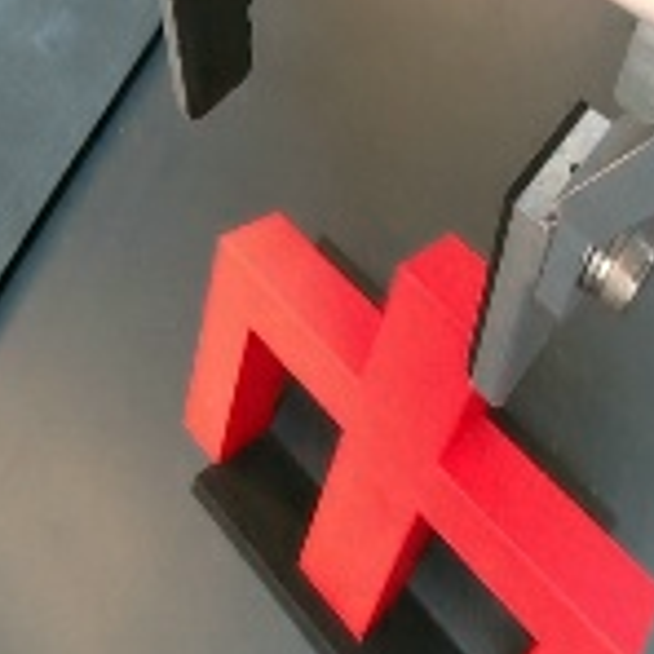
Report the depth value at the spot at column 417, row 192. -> 297 mm
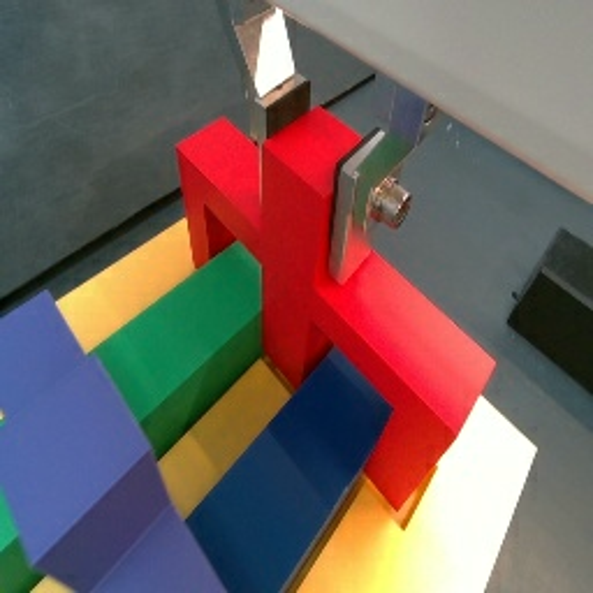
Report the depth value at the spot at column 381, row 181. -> 113 mm
